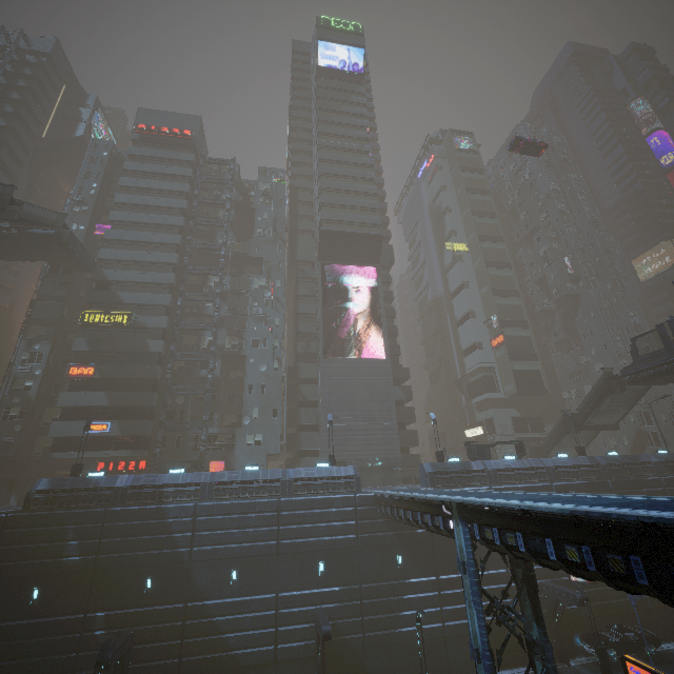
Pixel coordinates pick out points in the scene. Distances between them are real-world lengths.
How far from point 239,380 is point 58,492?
2330 centimetres

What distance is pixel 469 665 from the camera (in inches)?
944

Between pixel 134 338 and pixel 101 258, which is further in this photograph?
pixel 101 258

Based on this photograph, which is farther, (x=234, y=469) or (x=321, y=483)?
(x=234, y=469)

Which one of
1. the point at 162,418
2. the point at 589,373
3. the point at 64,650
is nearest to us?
the point at 64,650

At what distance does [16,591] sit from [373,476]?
29.9m

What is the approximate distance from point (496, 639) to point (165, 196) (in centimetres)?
5909

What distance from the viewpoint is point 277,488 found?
26.4 meters

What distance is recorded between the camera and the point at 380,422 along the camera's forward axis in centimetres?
4081

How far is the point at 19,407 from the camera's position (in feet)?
114

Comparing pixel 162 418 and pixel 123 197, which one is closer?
pixel 162 418

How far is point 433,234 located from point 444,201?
23.7 ft

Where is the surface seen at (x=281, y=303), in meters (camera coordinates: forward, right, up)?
(46.41, -7.61, 4.57)

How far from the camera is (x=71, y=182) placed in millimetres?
59844

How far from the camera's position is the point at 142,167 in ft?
156

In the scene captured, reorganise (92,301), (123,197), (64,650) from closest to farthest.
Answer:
(64,650) < (92,301) < (123,197)

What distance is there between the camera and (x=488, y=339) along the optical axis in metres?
58.6

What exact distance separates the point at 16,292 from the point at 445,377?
73.3 meters

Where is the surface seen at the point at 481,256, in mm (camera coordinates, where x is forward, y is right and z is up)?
(61938, 26614, 14807)

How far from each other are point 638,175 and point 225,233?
9433 centimetres

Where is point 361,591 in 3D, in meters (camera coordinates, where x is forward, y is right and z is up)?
(24.48, 1.80, -18.48)

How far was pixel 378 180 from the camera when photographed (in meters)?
61.3

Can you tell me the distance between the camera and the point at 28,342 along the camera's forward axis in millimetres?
37344
